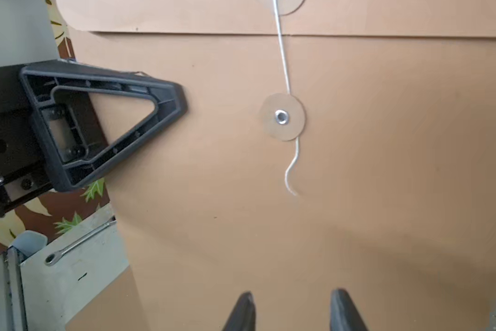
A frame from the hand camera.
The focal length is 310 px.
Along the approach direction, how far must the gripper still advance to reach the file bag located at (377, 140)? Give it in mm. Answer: 71 mm
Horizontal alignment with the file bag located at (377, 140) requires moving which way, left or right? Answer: Right
